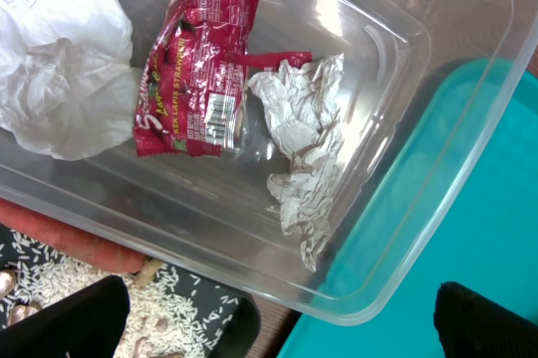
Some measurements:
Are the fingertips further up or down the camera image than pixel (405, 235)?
Down

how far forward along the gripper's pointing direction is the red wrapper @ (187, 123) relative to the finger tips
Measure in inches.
Roughly 5.0 inches

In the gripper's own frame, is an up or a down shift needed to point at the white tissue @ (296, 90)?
Up

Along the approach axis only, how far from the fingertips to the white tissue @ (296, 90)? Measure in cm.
Roughly 14.2 centimeters

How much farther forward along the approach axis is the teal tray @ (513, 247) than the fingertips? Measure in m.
Roughly 0.158 meters

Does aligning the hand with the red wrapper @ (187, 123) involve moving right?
No

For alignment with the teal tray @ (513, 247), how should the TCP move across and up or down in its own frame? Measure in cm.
Right by 20.4 centimeters; down by 10.6 centimeters

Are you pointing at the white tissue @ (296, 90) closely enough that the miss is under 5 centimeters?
Yes

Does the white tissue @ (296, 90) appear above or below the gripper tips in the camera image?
Above

